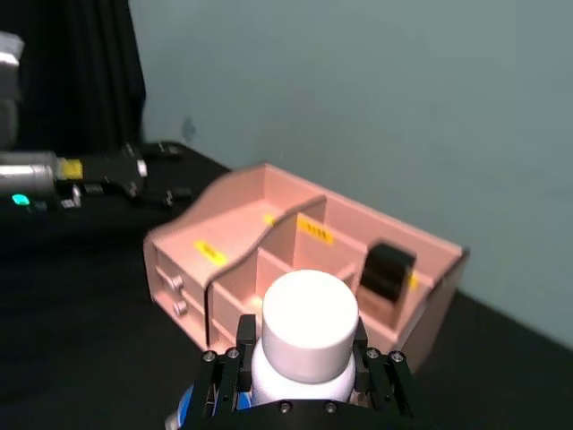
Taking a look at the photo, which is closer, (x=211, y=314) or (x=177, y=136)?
(x=211, y=314)

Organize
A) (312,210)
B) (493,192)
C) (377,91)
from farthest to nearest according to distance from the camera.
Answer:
(377,91) > (493,192) > (312,210)

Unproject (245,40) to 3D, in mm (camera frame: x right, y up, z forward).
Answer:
(-73, 333, 669)

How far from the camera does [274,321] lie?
0.400 feet

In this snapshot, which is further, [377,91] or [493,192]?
[377,91]

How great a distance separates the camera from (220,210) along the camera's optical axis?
45.3cm

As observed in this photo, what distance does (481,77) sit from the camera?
41.1cm

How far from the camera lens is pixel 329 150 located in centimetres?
60.4

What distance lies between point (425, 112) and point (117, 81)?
84.4 centimetres

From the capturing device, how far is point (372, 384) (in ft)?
0.420

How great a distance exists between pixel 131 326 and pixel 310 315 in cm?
33.4

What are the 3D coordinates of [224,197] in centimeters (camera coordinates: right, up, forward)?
(-7.6, 2.3, 44.8)

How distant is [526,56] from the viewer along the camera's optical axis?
0.375m

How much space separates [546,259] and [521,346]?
0.107 metres

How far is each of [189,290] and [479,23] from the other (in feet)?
1.436

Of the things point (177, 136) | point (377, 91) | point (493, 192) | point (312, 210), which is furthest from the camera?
point (177, 136)

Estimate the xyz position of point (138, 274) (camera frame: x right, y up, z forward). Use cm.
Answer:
(-19.4, -7.9, 46.8)

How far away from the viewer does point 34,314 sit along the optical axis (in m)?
0.394

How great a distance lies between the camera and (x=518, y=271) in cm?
44.5

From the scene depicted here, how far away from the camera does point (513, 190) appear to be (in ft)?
1.385

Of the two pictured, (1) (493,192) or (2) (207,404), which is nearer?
(2) (207,404)

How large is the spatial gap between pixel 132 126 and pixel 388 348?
1001 millimetres

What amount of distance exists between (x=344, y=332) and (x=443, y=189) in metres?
0.422
